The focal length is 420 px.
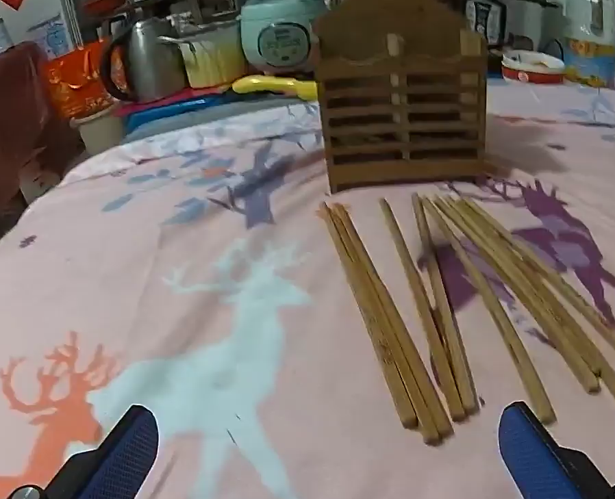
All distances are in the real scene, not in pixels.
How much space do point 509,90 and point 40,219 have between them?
78.4cm

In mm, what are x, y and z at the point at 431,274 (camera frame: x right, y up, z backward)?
(80, -16, -264)

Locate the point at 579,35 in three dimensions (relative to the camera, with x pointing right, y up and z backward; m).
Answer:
(0.520, 0.439, -0.625)

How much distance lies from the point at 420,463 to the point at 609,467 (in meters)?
0.083

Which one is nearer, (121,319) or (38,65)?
(121,319)

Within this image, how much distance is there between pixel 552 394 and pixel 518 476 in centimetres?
9.7

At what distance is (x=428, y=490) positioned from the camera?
0.455 ft

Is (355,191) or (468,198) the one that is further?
(355,191)

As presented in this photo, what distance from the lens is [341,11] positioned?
1.155 feet

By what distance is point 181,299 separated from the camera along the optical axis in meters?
0.285

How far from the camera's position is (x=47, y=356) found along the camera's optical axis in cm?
25.1

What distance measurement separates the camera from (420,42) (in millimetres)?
356

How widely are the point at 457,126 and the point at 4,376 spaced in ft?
1.348

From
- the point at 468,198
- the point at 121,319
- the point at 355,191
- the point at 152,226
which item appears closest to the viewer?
the point at 121,319

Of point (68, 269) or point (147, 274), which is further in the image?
point (68, 269)

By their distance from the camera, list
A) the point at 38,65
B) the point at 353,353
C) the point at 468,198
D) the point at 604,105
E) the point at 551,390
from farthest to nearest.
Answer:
the point at 38,65, the point at 604,105, the point at 468,198, the point at 353,353, the point at 551,390

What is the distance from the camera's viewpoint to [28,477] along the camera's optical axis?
161 mm

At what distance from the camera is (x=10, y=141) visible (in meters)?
1.427

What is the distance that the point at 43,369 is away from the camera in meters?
0.240

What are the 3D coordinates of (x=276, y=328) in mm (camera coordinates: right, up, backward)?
(-18, -46, -242)

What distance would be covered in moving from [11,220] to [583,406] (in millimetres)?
1899

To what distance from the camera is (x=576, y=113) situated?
54.5cm

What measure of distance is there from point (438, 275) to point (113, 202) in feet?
1.376
